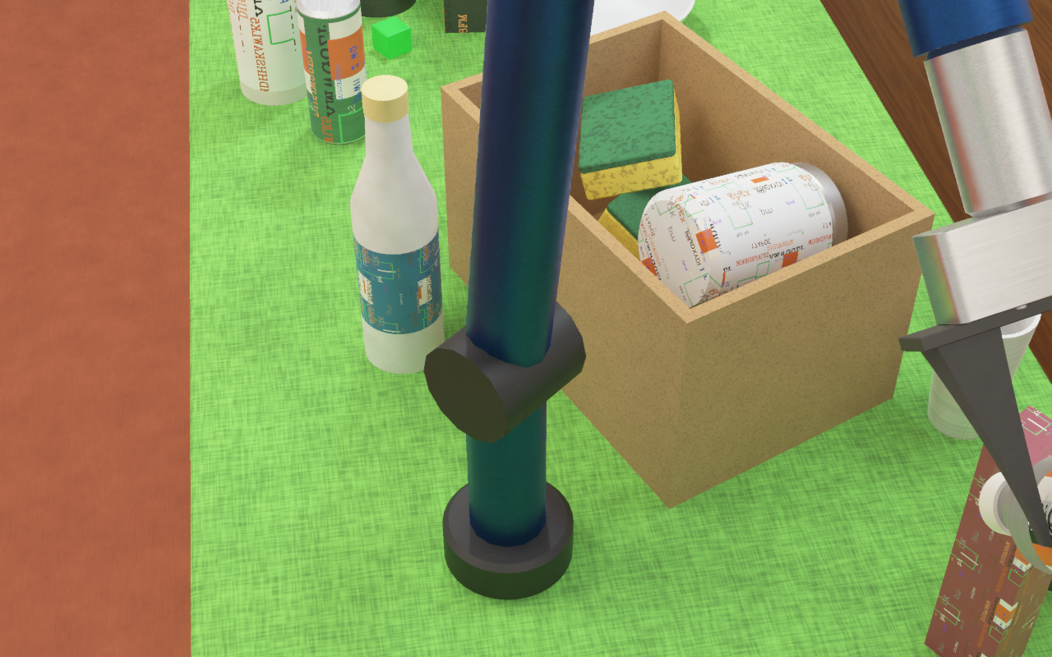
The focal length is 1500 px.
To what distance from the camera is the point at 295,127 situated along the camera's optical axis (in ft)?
4.415

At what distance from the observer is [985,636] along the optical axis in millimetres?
883

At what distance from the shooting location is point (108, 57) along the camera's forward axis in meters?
2.932

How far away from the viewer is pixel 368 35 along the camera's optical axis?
4.787 ft

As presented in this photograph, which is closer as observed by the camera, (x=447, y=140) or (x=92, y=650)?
(x=447, y=140)

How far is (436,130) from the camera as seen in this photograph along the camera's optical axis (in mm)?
1342

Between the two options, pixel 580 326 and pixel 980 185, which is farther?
pixel 580 326

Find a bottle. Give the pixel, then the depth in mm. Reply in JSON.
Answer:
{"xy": [395, 236], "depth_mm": 1025}

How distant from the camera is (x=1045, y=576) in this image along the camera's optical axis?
865 millimetres

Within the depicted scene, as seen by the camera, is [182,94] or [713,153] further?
[182,94]

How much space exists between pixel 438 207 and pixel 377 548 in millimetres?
365

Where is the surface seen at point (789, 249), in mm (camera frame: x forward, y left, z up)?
(991, -174, 52)

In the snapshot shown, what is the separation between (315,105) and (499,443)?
0.519 metres

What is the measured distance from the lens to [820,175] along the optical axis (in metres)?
1.025

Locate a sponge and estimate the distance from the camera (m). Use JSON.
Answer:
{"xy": [629, 140], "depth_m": 1.071}

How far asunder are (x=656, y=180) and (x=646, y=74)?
15.4 cm

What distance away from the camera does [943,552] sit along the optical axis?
988 mm

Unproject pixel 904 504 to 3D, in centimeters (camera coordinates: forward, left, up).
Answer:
(101.8, -25.6, -11.9)

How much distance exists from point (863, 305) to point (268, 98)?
0.620 meters
